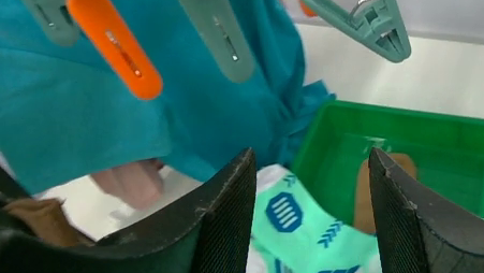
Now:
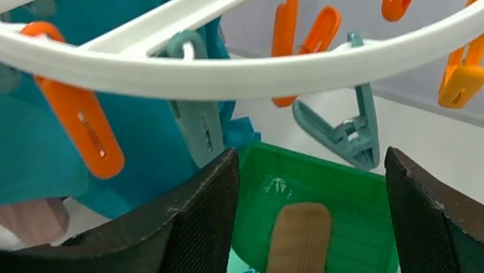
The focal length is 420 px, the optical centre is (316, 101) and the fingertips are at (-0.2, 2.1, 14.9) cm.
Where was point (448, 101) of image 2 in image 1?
out of view
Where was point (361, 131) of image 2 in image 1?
[381, 13]
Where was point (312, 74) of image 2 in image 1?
out of view
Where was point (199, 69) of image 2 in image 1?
out of view
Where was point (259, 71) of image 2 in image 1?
out of view
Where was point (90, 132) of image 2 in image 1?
[123, 54]
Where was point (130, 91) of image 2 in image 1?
out of view
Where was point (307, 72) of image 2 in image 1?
out of view
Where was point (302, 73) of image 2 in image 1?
out of view
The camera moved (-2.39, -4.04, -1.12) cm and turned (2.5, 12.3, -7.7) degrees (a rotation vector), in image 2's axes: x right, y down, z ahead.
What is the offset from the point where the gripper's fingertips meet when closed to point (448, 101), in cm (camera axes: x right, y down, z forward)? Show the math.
Same point in image 1: out of view, so can't triangulate
Depth by eye ≈ 20.8 cm
Right of the camera = (x - centre x) * depth / focal length = (448 - 316) * 20.8 / 420 = 6.5 cm
Down from the camera = (y - centre y) * depth / focal length = (101 - 101) * 20.8 / 420 = 0.0 cm
From the fingertips = (right, down, depth) - fingertips = (6.5, 0.0, 20.8) - (-0.2, 2.1, 14.9) = (6.7, -2.1, 5.9) cm
Between the fingers? no
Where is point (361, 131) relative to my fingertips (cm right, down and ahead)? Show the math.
Same point in image 1: (381, 13)
Lens distortion: small
With the camera's turn undone = (381, 13) rotated by (-2.5, -12.3, 7.7) degrees = (300, 36)
Shift in y = 36 - 131 = -95 px
Pixels from centre = 36 - 101 = -65 px
Depth = (focal length * move down - pixels from centre * move ahead) / shift = (420 * (-4.04) - (-65) * (-1.12)) / (-95) = (-1696.8 - 72.8) / (-95) = -1769.6 / (-95) = 18.6 cm
Right of the camera = (x - centre x) * depth / focal length = (361 - 316) * 18.6 / 420 = 2.0 cm
Down from the camera = (y - centre y) * depth / focal length = (131 - 101) * 18.6 / 420 = 1.3 cm
From the fingertips = (right, down, depth) - fingertips = (2.0, 1.3, 18.6) - (-0.2, 2.1, 14.9) = (2.2, -0.8, 3.7) cm
Between the fingers? no
